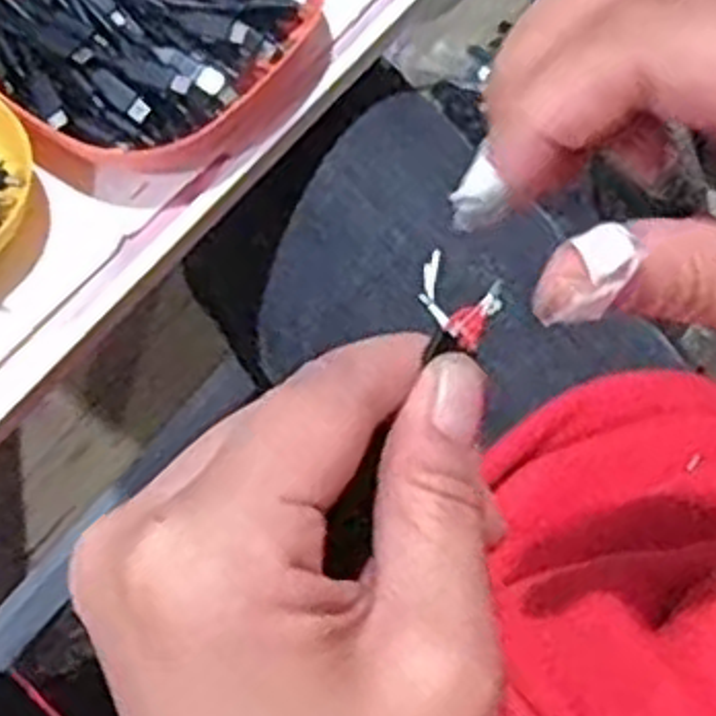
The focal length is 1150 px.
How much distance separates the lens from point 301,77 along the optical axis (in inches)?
18.71

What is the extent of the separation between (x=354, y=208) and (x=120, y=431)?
0.506 metres

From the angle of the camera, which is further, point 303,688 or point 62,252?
point 62,252

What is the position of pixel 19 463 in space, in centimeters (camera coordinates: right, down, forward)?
(-27.9, 8.7, 92.8)

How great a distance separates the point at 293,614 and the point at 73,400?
80.8cm

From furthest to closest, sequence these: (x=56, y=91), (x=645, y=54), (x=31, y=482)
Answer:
1. (x=31, y=482)
2. (x=56, y=91)
3. (x=645, y=54)

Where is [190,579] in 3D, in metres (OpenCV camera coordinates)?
(-0.026, 0.034, 0.176)

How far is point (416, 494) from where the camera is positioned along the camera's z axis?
20.4 cm

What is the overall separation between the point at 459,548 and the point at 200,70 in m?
0.297

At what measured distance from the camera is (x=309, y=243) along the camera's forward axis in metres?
0.501

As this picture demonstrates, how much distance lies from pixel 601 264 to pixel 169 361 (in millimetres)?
778

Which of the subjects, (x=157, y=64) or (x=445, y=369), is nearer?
(x=445, y=369)

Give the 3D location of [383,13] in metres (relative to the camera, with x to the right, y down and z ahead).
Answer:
(0.011, -0.149, 0.500)

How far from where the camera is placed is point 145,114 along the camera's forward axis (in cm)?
43.0

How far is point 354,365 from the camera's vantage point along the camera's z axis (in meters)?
0.210

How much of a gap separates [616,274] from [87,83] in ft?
0.897

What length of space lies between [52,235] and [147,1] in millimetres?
104

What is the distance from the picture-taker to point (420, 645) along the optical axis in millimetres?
186

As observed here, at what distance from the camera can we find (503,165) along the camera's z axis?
216mm

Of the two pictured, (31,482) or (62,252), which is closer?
(62,252)

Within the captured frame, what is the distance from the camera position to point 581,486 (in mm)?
461

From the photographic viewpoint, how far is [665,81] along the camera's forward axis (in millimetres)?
204

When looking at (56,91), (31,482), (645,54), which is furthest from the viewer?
(31,482)
